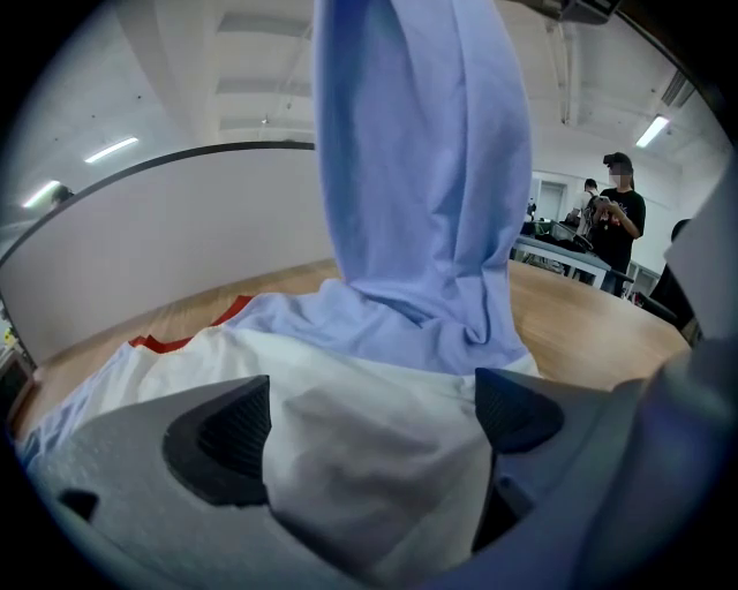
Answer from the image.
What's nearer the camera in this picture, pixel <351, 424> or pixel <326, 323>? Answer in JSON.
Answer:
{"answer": "pixel <351, 424>"}
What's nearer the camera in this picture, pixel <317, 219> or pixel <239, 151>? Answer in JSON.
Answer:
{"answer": "pixel <239, 151>"}
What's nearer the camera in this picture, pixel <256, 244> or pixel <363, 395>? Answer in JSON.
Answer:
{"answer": "pixel <363, 395>"}
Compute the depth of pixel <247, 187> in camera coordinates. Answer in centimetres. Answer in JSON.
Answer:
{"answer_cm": 23.5}
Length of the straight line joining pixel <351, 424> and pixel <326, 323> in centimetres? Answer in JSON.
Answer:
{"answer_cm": 9.2}
